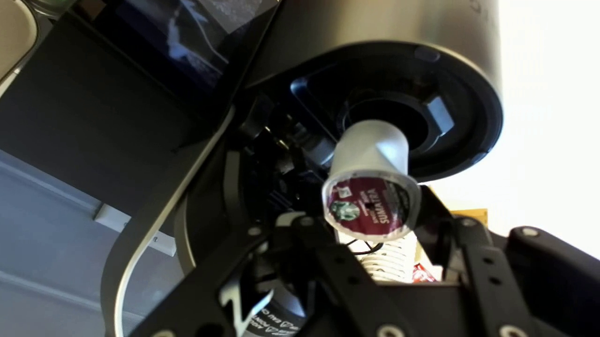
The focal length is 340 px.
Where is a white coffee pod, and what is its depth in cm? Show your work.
Position in the image: (368, 206)
Opposite edges: (358, 239), (394, 126)
Span in pixels = √((394 - 358)² + (239 - 126)²) = 119 px
Real span ≈ 6.0 cm
Distance = focal length × real span / span in pixels = 340 × 6.0 / 119 = 17.1 cm
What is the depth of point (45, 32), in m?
0.304
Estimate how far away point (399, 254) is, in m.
0.628
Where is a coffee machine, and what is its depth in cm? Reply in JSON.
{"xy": [389, 21], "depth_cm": 15.5}
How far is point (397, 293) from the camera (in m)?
0.090
